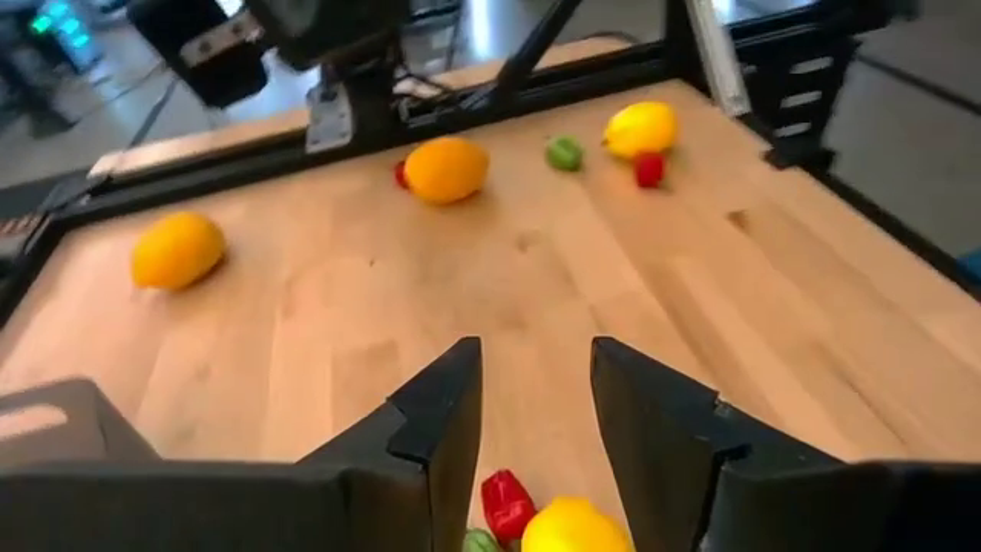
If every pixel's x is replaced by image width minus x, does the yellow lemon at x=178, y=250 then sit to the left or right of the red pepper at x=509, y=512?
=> Right
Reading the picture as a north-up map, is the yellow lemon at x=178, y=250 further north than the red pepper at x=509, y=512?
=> Yes
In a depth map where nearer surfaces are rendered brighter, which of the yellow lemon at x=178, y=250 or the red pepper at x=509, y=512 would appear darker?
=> The yellow lemon
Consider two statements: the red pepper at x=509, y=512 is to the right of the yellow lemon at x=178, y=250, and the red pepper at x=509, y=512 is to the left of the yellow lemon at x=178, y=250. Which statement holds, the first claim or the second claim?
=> The first claim
